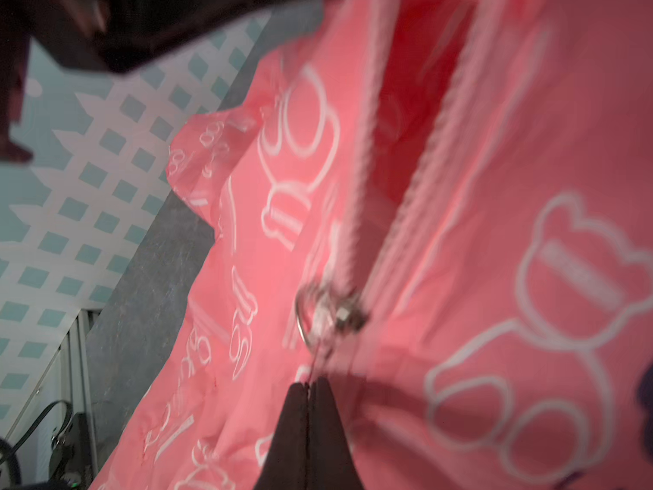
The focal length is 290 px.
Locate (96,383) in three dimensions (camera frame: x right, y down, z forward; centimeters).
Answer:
(-30.8, 17.3, 36.6)

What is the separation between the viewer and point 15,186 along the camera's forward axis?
380 millimetres

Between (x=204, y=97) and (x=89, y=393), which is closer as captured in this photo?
(x=89, y=393)

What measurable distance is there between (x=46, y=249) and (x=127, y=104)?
250 mm

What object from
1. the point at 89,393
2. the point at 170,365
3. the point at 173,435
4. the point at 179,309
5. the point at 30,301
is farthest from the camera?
the point at 30,301

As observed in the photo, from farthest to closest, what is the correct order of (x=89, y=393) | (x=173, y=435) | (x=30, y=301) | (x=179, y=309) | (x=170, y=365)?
(x=30, y=301) > (x=89, y=393) > (x=179, y=309) > (x=170, y=365) > (x=173, y=435)

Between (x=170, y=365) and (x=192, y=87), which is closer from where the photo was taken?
(x=170, y=365)

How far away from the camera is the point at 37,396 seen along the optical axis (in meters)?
0.450

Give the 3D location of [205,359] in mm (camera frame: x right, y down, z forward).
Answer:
(-97, 85, 225)

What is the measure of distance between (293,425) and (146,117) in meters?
0.544

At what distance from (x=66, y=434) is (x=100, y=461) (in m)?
0.086

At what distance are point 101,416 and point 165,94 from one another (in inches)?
17.82

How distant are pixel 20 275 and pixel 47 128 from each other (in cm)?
21.6

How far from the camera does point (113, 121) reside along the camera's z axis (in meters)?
0.432

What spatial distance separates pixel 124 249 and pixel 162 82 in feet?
0.918

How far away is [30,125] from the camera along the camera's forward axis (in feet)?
1.217

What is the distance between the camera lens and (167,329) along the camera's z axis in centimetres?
31.7

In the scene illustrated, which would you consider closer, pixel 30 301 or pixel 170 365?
pixel 170 365

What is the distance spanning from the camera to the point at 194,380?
0.749 ft

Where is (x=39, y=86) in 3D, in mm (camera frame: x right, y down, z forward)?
(-393, -202, 364)

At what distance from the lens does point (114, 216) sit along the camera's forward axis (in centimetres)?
47.6

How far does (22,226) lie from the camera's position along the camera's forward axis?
1.307ft

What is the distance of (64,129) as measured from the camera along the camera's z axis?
1.300 feet
